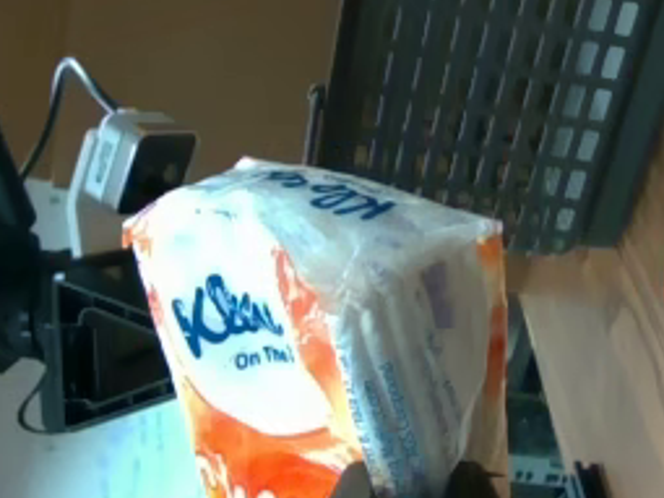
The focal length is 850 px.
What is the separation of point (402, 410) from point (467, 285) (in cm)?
1.7

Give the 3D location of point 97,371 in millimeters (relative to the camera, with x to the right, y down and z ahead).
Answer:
(-95, 50, 363)

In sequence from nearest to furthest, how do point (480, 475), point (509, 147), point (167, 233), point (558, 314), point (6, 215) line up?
point (480, 475) → point (167, 233) → point (6, 215) → point (509, 147) → point (558, 314)

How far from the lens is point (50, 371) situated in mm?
366

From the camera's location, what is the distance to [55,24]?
91.0 cm

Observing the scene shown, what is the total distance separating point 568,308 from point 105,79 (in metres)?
0.547

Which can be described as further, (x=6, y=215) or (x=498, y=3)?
(x=498, y=3)

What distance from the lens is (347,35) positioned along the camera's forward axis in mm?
620

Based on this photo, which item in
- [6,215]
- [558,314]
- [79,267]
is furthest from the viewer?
[558,314]

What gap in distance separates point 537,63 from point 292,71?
1.145ft

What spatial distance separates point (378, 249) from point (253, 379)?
2.9 centimetres

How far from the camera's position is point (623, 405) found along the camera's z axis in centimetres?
64.3

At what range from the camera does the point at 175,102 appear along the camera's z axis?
3.084 feet

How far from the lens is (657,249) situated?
0.622 m

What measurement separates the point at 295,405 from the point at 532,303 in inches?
35.96

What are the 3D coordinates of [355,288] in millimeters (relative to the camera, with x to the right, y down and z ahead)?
(3, 4, 87)

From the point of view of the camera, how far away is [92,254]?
394mm

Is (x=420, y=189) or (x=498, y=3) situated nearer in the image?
(x=498, y=3)

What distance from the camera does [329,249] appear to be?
9.4 cm

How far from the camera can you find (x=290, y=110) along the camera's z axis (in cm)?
93.9

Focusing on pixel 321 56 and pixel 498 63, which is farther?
pixel 321 56

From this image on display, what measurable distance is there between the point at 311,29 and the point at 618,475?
1.788 feet

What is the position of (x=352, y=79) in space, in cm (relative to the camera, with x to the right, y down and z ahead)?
(1.7, -12.9, 63.7)
